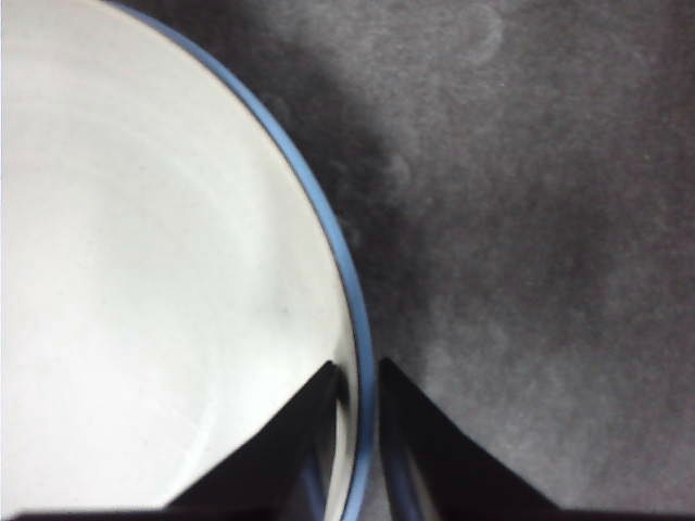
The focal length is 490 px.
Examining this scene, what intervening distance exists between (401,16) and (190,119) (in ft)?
0.203

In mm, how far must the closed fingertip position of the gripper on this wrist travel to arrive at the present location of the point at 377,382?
11

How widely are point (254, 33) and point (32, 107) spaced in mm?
69

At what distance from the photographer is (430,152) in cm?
13.1

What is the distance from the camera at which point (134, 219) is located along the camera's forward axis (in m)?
0.145

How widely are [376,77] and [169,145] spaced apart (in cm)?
5.9

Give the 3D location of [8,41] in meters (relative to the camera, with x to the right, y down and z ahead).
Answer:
(-0.097, -0.061, 0.136)

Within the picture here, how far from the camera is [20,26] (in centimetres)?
13.2

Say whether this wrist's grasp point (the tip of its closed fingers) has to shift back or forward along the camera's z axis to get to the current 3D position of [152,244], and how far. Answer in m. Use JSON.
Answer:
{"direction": "forward", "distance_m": 0.021}

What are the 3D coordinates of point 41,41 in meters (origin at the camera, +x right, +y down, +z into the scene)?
(-0.085, -0.059, 0.133)

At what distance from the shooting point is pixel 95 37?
0.128 meters

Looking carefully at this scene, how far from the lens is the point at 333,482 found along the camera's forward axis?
0.121 m

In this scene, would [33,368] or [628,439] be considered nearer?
[628,439]

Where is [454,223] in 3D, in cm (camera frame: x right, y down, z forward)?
(2.6, -1.0, 13.1)

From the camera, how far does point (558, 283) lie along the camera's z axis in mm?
127

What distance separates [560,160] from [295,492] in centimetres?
9.9

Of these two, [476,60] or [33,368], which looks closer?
[476,60]

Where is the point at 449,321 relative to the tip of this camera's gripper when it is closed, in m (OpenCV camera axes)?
(0.024, -0.013, 0.010)

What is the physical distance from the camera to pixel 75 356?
0.500 feet

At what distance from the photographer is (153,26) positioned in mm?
121

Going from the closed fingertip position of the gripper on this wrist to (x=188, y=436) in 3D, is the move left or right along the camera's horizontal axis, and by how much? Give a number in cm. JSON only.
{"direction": "left", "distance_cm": 5.1}

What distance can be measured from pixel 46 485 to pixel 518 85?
7.35 inches

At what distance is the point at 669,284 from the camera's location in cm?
12.1

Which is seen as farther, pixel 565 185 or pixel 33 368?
pixel 33 368

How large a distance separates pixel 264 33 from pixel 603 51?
8.9 cm
